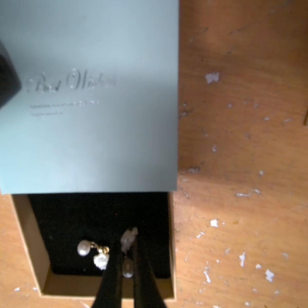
Camera-to-spot at pixel column 197, row 218 range? A rough figure will do. Don't use digits.
=> one hundred thirty-one millimetres
Camera-to-drawer-style jewelry box seen at column 86, row 106 range? A rough figure will do. Don't use digits.
=> seventy millimetres
Camera-to-spot at pixel column 172, row 177 range? A rough figure will do. Don't use digits.
=> eighty-two millimetres
Camera-to-spot at pixel column 284, row 249 range? A rough figure will do. Don't use digits.
=> one hundred forty-three millimetres
